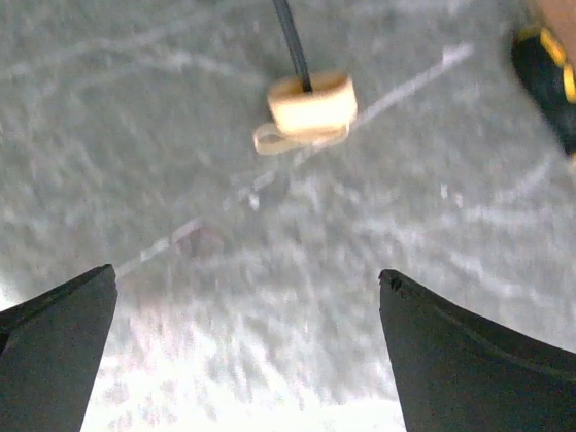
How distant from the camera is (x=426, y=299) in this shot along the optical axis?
113mm

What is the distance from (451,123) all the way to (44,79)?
0.982ft

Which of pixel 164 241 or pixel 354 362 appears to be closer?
pixel 354 362

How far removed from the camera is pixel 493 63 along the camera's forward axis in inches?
11.83

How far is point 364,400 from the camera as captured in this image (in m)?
0.27

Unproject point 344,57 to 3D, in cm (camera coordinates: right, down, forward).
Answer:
(3.8, -10.9, 31.2)

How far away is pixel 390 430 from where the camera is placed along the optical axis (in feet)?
0.88

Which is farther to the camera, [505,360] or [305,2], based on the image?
[305,2]

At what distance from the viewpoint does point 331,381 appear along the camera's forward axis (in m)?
0.28

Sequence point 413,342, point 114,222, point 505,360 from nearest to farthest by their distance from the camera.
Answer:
point 505,360
point 413,342
point 114,222

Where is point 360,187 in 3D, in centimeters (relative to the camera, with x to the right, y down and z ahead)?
(4.6, -1.9, 29.6)

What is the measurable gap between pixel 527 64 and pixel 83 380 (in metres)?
0.29

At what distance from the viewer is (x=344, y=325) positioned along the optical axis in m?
0.28

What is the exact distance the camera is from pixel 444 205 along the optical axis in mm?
288

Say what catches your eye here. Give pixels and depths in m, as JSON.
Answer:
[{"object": "cream handle", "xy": [313, 102], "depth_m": 0.281}]

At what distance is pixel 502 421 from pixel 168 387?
25.3 centimetres

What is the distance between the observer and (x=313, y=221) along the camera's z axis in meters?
0.29

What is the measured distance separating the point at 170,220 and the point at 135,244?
0.03 meters
